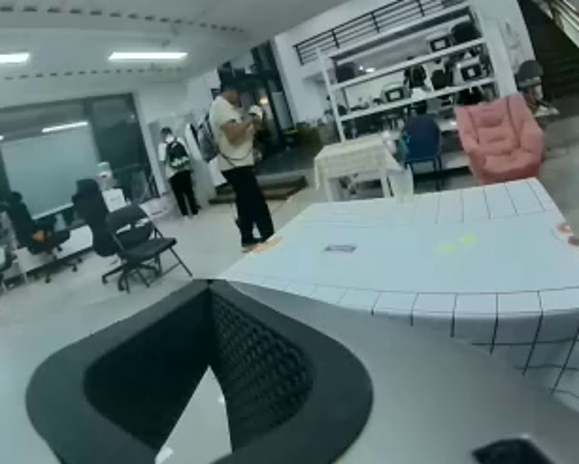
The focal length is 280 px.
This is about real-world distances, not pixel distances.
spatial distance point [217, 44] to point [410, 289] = 5.08 meters
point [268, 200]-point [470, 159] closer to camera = point [470, 159]
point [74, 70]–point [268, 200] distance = 3.91 meters
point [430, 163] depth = 3.55 meters
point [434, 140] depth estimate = 3.03 meters
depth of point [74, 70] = 3.17 meters
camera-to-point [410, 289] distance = 0.60 meters
